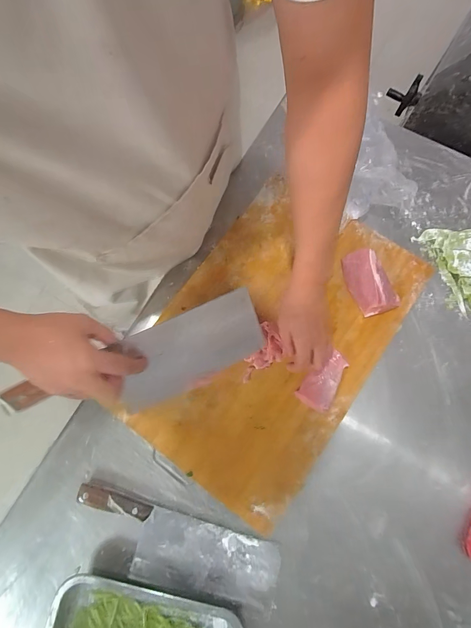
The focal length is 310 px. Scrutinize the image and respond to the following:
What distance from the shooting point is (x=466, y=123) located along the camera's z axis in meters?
0.76

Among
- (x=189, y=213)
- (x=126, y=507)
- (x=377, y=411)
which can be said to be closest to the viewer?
(x=189, y=213)

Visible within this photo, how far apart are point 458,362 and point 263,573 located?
20.05 inches

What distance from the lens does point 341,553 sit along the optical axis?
0.53 meters

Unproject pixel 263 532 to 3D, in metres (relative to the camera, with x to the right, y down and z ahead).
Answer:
(0.046, 0.362, 0.522)

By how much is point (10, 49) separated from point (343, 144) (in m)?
0.32

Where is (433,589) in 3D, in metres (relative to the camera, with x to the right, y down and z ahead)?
(0.325, 0.452, 0.517)

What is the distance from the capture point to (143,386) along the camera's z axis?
17.95 inches

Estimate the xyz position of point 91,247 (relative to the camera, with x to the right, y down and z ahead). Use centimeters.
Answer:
(-16.8, -7.8, 36.8)

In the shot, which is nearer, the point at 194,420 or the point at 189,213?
the point at 189,213

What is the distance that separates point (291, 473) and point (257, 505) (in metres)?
0.07

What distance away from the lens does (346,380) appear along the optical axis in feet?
1.84

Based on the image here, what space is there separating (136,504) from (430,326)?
62.5 cm

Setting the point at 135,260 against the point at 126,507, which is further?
the point at 126,507

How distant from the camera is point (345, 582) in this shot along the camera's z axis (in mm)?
519

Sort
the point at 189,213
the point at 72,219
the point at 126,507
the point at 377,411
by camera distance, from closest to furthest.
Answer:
the point at 72,219 < the point at 189,213 < the point at 126,507 < the point at 377,411

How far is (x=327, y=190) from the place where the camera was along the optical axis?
1.318 feet

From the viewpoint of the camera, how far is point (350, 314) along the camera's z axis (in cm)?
59.0

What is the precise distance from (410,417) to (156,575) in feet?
1.68

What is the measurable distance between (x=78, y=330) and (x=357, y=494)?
0.53 m

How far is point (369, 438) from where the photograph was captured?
57.8 cm

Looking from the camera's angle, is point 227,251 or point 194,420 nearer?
point 194,420

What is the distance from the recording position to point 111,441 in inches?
22.36
